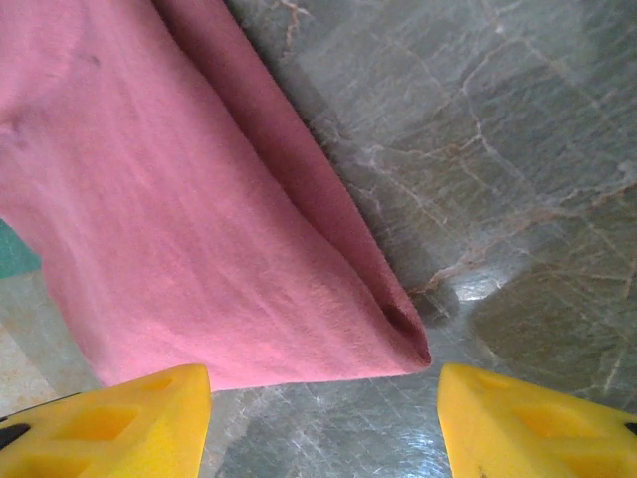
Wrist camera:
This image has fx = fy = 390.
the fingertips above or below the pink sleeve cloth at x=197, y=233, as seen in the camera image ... below
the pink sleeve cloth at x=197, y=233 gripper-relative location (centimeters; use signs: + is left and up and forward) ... +3.7, +2.3, +3.4
